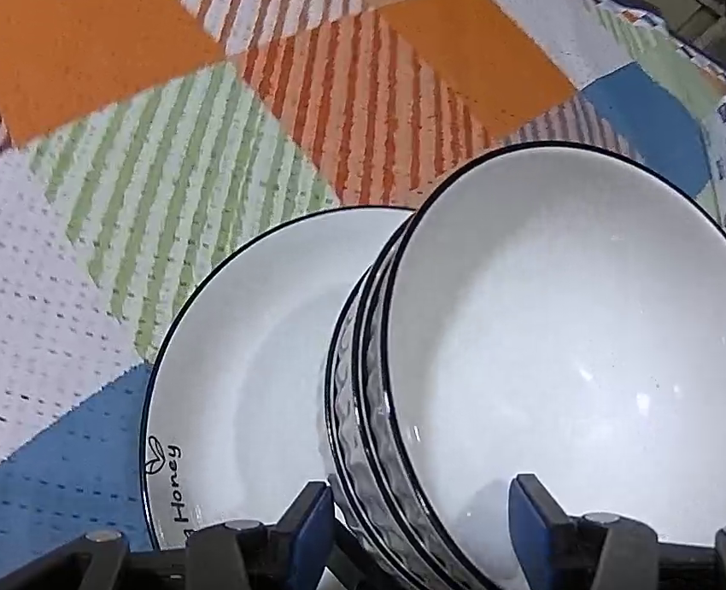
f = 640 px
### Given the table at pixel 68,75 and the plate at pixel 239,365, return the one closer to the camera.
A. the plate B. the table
A

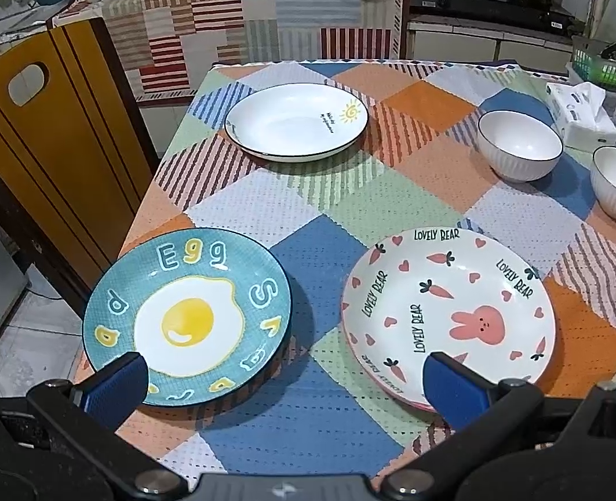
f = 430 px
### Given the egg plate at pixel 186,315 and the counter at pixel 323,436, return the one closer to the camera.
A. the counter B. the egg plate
A

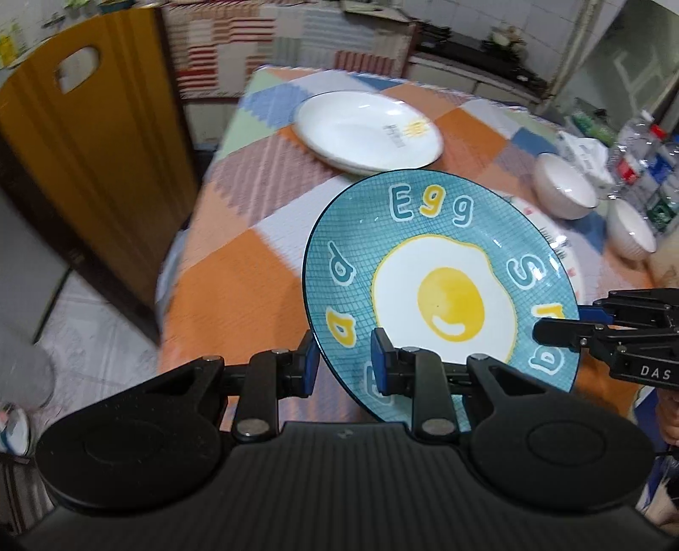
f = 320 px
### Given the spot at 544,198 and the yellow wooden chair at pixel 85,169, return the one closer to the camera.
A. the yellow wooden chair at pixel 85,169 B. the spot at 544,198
A

